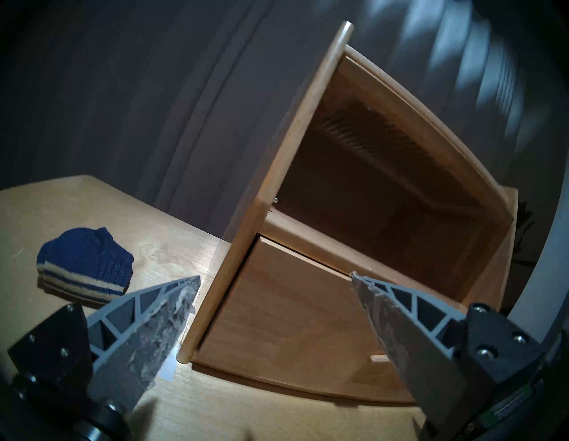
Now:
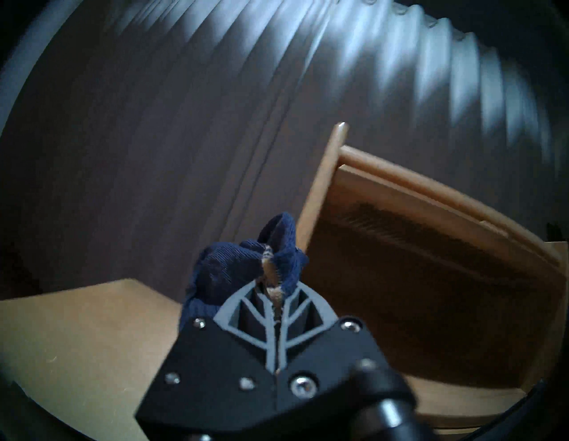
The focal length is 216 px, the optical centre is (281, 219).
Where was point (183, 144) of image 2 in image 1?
[144, 34]
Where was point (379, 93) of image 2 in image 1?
[367, 19]
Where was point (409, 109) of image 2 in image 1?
[393, 42]
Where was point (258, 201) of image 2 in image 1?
[223, 106]
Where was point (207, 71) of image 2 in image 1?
out of view
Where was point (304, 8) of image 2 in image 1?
out of view
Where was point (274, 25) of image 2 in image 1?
out of view
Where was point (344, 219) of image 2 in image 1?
[326, 121]
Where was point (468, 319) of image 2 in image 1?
[409, 236]
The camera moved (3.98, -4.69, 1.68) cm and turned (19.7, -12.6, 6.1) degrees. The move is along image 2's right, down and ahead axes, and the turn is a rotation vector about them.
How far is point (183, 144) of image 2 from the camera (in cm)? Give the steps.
In image 1: (144, 34)
Lens distortion: too large to triangulate
Depth ≈ 108.1 cm
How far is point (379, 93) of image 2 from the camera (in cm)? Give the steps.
In image 1: (367, 19)
Lens distortion: too large to triangulate
Depth ≈ 115.6 cm
